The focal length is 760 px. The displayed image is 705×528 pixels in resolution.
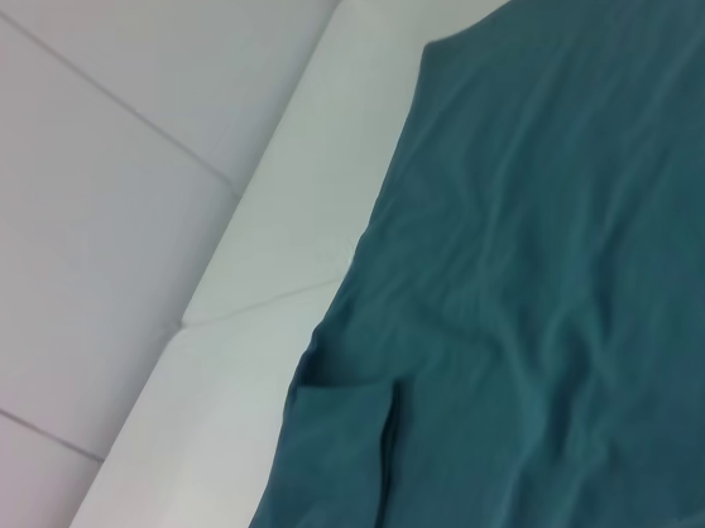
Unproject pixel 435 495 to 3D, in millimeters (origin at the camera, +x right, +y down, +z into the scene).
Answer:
(45, 125, 414)

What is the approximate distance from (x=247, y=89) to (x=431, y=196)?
0.538 metres

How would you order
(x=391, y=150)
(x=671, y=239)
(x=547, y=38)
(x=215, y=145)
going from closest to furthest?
1. (x=671, y=239)
2. (x=547, y=38)
3. (x=391, y=150)
4. (x=215, y=145)

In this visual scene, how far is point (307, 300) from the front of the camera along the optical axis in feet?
2.221

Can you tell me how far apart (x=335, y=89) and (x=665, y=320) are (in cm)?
65.5

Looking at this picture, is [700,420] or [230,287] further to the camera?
[230,287]

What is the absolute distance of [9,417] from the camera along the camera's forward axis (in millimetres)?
835

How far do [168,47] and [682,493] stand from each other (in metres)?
0.867

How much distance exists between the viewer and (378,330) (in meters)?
0.551

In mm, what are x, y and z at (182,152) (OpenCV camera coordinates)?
(-220, -145, 994)

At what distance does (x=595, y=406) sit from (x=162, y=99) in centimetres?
76.9

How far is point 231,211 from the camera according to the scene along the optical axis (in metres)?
1.027

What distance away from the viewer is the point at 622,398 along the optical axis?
0.357 meters

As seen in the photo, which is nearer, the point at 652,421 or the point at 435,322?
the point at 652,421

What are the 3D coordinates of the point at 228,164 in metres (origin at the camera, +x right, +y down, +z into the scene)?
(-0.167, -0.133, 1.031)

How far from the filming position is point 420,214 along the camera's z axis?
0.602 meters

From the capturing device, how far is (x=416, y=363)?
1.619 feet

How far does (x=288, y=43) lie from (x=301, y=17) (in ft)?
0.166

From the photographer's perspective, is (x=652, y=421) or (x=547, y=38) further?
(x=547, y=38)

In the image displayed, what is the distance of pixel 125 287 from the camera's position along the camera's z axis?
3.039 feet

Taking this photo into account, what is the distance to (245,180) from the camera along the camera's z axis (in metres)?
1.045

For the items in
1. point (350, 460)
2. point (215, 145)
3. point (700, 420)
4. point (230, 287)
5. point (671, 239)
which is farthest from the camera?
point (215, 145)

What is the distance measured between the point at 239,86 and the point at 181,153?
0.136 m
